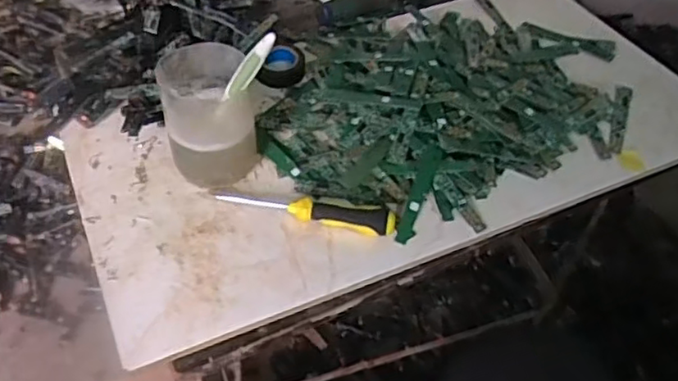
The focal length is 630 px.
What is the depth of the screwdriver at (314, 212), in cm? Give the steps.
Edges: (212, 196), (396, 222)
True size across the view ≈ 15.6 cm
Apparent size = √((396 - 212)² + (222 - 196)²) = 186 px
Depth = focal length × true size / apparent size = 630 × 15.6 / 186 = 52.8 cm
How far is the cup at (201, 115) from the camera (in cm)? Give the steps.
Edges: (197, 43), (225, 186)
True size across the view ≈ 12.5 cm
Apparent size = √((225 - 197)² + (186 - 43)²) = 146 px
Depth = focal length × true size / apparent size = 630 × 12.5 / 146 = 53.9 cm
